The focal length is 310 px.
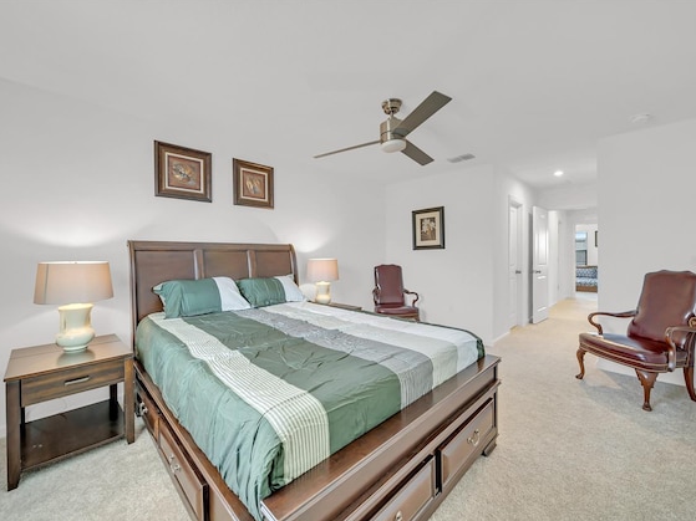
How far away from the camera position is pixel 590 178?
17.4ft

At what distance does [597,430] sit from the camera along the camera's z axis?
7.73ft

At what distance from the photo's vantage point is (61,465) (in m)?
1.89

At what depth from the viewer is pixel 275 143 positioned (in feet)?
11.6

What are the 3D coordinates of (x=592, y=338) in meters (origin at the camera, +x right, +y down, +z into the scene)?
(2.32, 0.75, 3.05)

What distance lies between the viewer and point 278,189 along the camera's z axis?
13.0ft

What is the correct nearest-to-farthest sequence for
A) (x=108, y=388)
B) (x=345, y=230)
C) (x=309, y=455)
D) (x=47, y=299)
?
(x=309, y=455)
(x=47, y=299)
(x=108, y=388)
(x=345, y=230)

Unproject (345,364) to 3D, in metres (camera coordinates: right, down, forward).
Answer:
(-0.02, 0.52, 1.54)

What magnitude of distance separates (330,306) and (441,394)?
1.83 meters

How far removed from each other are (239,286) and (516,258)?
4.47 m

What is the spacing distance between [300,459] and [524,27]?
97.7 inches

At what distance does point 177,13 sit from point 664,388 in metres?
4.92

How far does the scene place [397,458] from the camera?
138cm

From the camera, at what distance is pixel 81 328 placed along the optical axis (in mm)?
2123

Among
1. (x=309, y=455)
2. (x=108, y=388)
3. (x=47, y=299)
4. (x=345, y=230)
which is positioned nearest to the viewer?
(x=309, y=455)

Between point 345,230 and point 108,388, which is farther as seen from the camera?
point 345,230

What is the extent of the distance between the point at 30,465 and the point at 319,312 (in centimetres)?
208

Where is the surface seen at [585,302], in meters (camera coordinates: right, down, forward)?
(5.93, 1.06, 8.01)

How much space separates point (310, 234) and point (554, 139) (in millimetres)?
3131

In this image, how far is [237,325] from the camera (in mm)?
2356

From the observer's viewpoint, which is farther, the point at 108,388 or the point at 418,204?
the point at 418,204

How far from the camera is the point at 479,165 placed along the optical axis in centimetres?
453

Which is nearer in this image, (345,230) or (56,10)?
(56,10)
